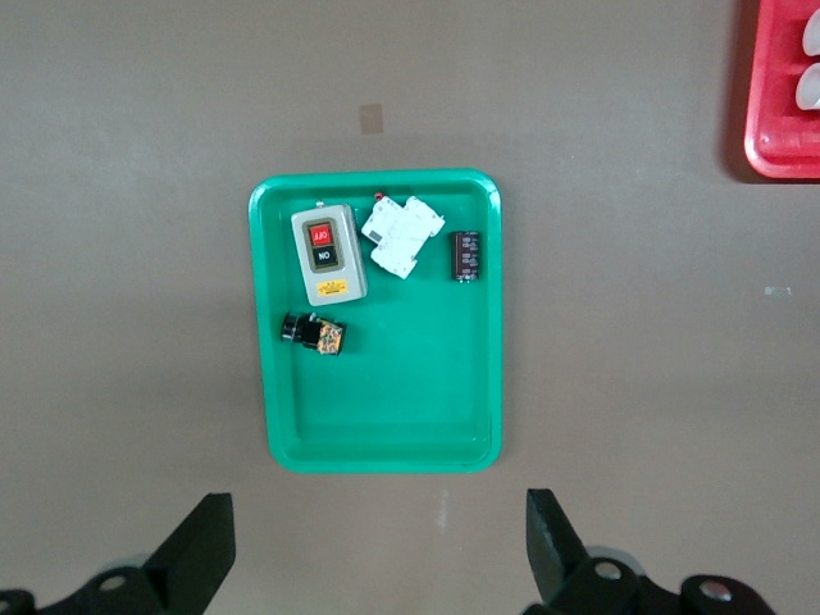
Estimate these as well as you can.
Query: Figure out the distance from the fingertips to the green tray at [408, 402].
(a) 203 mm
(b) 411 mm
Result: (b) 411 mm
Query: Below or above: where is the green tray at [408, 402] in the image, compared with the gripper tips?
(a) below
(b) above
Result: (b) above
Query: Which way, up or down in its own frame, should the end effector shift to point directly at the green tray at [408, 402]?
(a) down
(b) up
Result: (a) down
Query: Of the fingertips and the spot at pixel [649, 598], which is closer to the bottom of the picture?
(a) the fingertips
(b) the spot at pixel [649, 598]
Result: (b) the spot at pixel [649, 598]
